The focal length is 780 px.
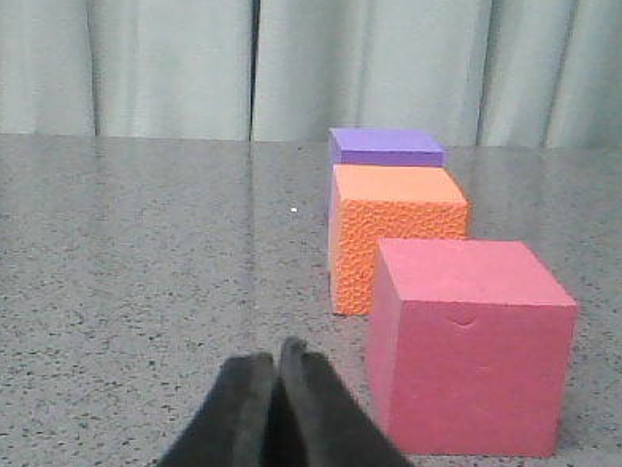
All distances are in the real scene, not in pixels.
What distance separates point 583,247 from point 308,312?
202 millimetres

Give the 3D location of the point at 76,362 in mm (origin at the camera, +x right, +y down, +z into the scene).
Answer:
(-99, 55, 328)

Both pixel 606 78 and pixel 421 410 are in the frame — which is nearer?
pixel 421 410

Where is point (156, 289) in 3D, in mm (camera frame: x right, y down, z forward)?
(-81, 29, 403)

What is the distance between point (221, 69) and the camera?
0.710 metres

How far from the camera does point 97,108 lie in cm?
72.2

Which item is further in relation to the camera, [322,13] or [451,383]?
[322,13]

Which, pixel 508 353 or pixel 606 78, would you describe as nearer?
pixel 508 353

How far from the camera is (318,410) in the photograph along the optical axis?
0.098m

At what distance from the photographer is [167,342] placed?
1.147 ft

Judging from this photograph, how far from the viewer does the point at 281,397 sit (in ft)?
0.359

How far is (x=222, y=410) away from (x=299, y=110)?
2.122 ft

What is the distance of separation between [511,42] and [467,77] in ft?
0.167

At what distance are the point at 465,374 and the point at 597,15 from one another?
1.727 feet

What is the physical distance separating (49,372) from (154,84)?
442mm

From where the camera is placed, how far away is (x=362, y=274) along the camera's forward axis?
375mm

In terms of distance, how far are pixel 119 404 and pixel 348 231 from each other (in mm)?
133

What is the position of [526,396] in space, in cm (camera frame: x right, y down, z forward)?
(7.4, 5.6, 27.5)

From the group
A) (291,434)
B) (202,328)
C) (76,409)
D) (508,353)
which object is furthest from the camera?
(202,328)

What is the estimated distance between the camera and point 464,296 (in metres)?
0.266

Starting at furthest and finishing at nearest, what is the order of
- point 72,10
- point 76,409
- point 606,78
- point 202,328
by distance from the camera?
point 606,78 > point 72,10 > point 202,328 > point 76,409

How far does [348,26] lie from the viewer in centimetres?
71.8

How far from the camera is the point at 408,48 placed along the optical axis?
0.708 metres
